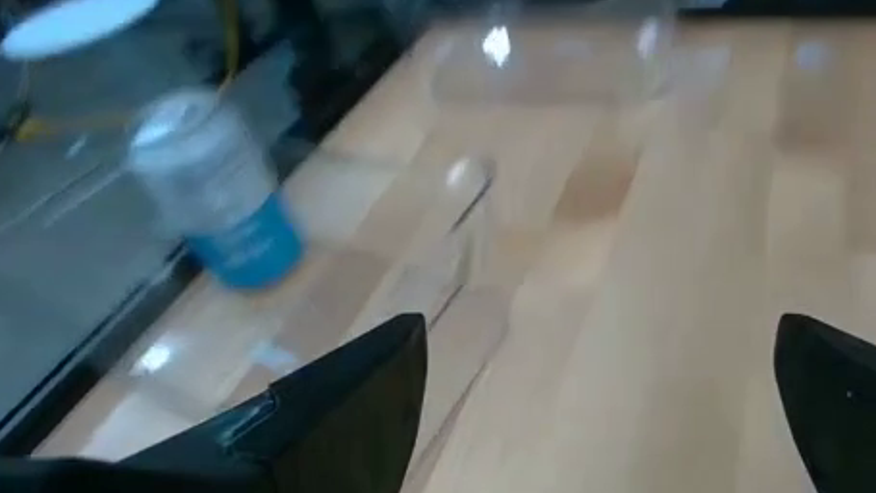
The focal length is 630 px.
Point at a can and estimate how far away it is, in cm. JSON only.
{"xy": [197, 160], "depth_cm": 35.5}
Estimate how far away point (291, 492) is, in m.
0.062
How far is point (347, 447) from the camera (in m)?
0.074
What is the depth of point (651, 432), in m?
0.306
